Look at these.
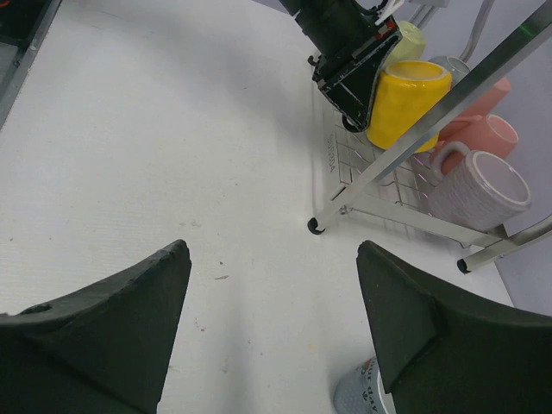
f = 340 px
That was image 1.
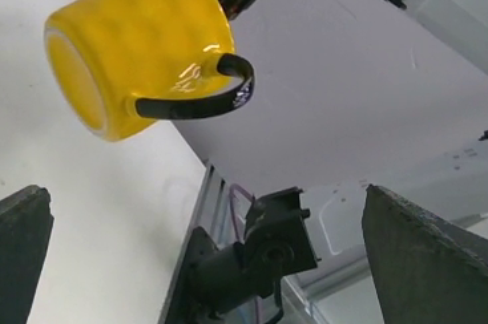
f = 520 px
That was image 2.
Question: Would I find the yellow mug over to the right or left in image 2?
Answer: left

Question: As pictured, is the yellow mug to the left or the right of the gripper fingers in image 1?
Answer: right

